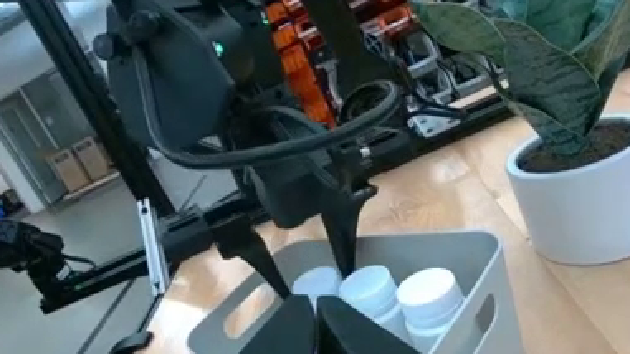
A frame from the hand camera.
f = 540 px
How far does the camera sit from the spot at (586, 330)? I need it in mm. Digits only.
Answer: 341
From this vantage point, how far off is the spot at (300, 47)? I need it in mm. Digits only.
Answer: 3243
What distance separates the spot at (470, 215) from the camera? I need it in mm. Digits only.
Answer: 550
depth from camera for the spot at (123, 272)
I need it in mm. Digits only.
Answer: 881
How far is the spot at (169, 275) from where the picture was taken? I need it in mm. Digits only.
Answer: 788
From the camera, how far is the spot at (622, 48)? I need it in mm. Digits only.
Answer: 381
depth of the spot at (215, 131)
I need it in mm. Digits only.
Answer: 265
